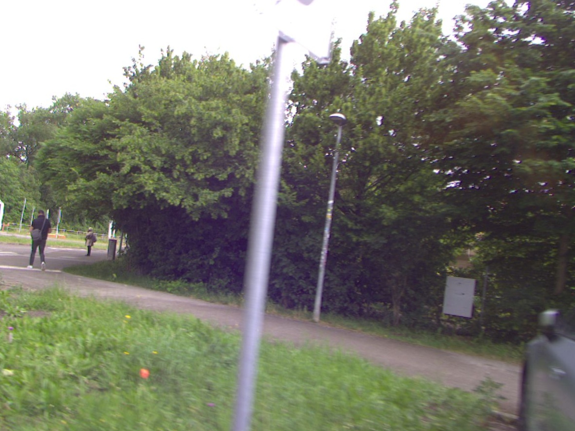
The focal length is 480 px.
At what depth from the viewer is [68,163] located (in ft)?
43.3

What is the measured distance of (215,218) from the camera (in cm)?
1132

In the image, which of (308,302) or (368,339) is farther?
(308,302)

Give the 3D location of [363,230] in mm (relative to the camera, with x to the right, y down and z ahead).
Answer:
(1681, 352, 11163)

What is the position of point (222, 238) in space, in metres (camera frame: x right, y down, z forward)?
(-1.74, 0.58, 12.72)

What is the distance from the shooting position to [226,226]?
502 inches

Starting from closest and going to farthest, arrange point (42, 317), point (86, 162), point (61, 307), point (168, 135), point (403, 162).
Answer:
point (42, 317), point (61, 307), point (403, 162), point (168, 135), point (86, 162)

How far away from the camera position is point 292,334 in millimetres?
8118

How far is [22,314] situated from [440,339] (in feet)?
25.5

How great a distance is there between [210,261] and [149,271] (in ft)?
12.0

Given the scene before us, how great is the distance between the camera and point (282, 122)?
216 cm

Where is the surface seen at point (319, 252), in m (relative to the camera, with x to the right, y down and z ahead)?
(0.71, 0.82, 11.01)

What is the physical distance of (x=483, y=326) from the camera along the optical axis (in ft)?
36.4

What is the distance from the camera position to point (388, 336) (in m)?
9.39

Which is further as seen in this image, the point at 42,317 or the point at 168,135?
the point at 168,135

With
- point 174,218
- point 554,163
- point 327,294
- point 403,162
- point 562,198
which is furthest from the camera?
point 174,218

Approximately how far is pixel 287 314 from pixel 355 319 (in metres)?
1.71

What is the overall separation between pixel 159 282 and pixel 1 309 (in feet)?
21.0

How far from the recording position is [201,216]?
1274 centimetres

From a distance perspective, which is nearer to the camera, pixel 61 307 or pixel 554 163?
pixel 61 307

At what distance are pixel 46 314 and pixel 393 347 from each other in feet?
18.4

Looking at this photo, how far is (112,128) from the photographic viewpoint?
1368 centimetres

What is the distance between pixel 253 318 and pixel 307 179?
10.6ft
